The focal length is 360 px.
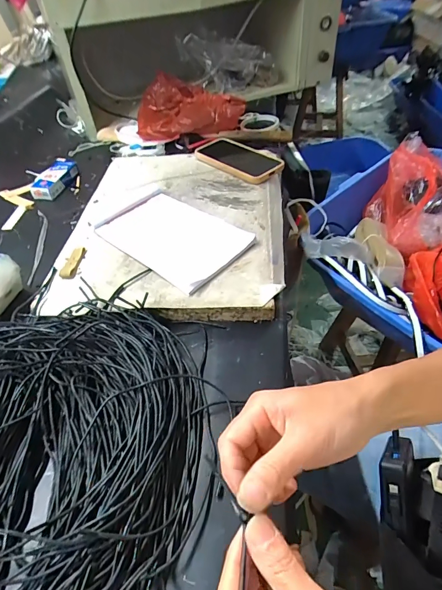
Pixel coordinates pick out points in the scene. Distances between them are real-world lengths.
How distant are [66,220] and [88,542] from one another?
1.647 feet

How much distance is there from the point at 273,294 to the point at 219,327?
0.245 ft

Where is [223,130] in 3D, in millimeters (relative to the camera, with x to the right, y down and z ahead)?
(5, -358, 783)

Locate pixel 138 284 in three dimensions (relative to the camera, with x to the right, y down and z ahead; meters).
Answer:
(-0.104, -0.014, 0.455)

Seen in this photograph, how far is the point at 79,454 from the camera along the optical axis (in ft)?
1.061

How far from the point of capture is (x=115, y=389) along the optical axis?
0.354 metres

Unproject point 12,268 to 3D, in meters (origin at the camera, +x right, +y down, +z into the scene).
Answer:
(-0.274, -0.035, 0.474)

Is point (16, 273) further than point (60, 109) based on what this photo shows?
No

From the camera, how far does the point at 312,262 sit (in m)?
0.631

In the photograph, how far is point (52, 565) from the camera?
0.256 metres

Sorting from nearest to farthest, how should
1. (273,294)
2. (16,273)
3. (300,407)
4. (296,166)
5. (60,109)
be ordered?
1. (300,407)
2. (273,294)
3. (16,273)
4. (296,166)
5. (60,109)

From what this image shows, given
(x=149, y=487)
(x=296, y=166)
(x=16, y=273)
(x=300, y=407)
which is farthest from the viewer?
(x=296, y=166)

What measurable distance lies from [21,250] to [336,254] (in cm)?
52.7

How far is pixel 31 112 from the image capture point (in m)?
0.855

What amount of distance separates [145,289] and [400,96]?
2466 millimetres

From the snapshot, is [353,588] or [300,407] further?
[353,588]

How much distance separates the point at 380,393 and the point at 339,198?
59.5cm

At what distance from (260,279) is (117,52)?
0.965 m

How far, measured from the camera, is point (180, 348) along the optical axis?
408 millimetres

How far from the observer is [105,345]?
0.380 metres

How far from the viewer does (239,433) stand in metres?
0.242

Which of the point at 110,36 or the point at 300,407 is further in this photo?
the point at 110,36

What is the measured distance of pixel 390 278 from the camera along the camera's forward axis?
2.146 ft
